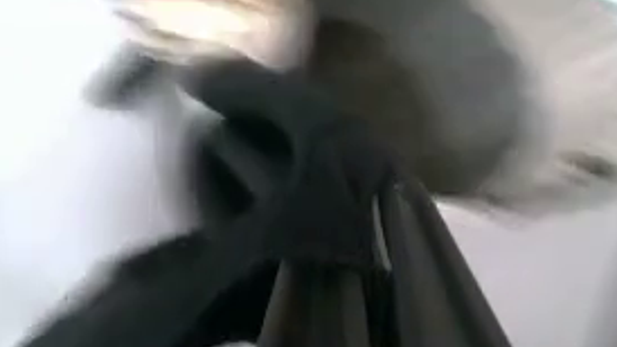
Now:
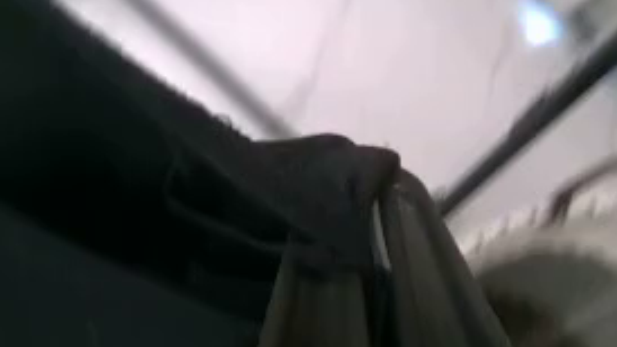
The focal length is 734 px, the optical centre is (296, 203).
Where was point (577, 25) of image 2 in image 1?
out of view
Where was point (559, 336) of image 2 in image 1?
[389, 60]
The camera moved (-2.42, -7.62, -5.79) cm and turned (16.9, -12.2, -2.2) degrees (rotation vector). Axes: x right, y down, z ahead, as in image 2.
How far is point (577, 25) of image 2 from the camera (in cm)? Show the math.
Same point in image 1: out of view, so can't triangulate
Depth by eye ≈ 150.7 cm
